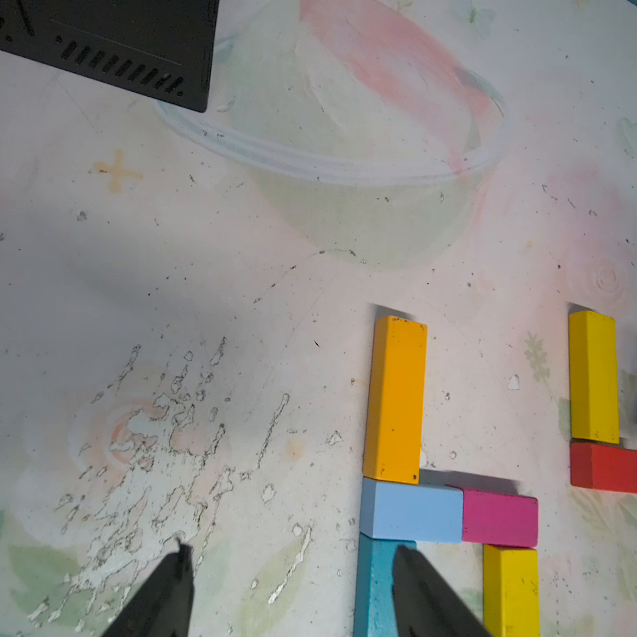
- Determine how far the end effector tips are from the teal block at (x=376, y=599).
- 0.134 metres
